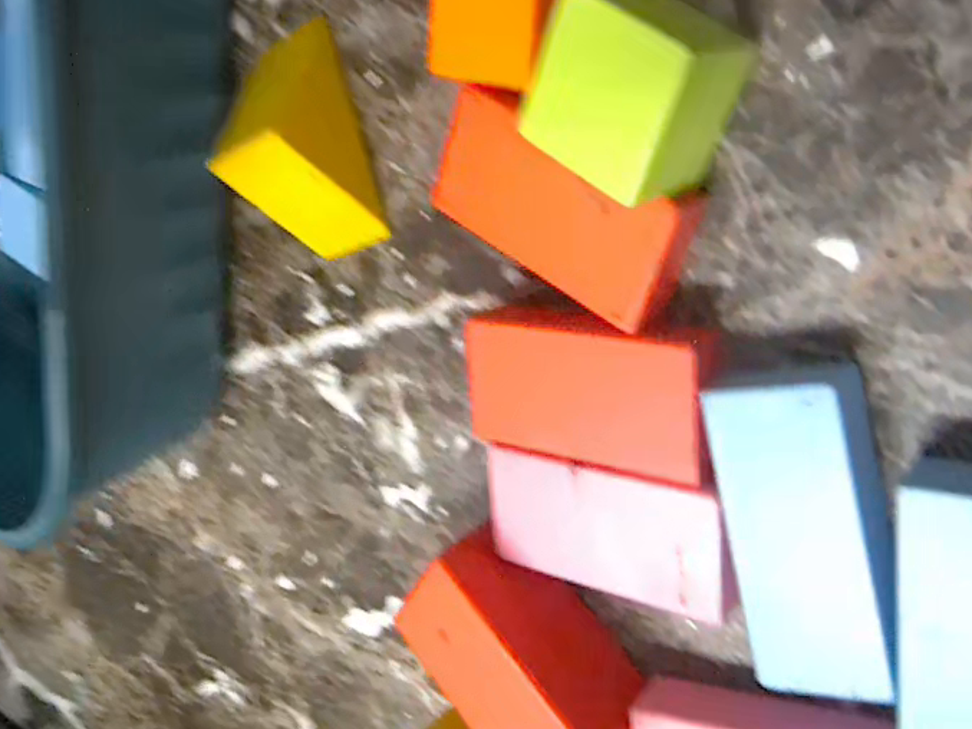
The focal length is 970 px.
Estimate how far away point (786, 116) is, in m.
0.191
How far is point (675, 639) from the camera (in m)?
0.232
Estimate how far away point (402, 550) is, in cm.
28.4
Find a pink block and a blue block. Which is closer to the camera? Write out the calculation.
Pink block: at (600, 530), depth ≈ 22.0 cm
Blue block: at (783, 422), depth ≈ 18.8 cm
Depths: 18.8 < 22.0
Closer to the camera: blue block
